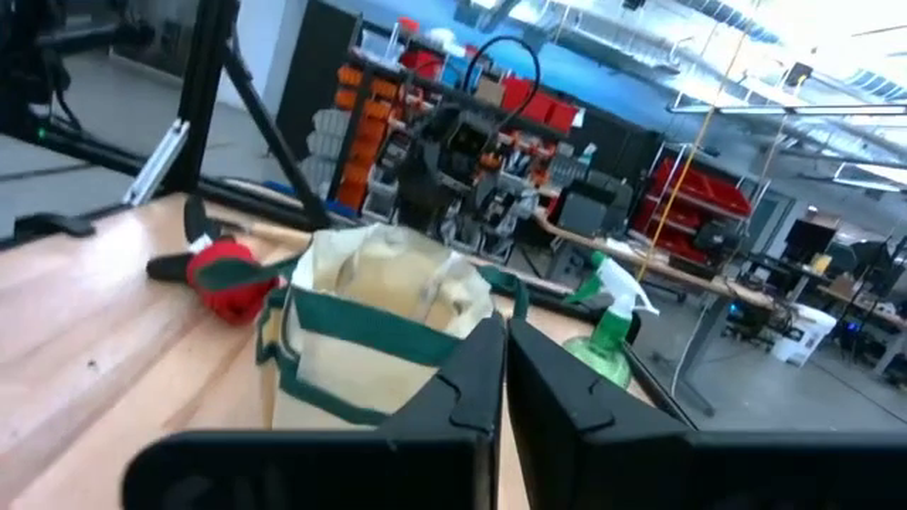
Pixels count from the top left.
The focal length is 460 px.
Project the fingertip-to-green-and-white plastic spray bottle at (597, 349) vector onto the approach axis: how long is it?
34.5 centimetres.
If the hand keeps moving straight where it points, how far until the fingertips are level with the bag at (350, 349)?
10.5 centimetres.
Which direction, left or right, aligns the end effector with the green-and-white plastic spray bottle at (597, 349)?
Right.
Tool tip moves 40 centimetres along its heading. Still short of the red-black glove afterwards? Answer yes or no.
No.
gripper has to go left to reach the red-black glove? Answer yes or no.
Yes.
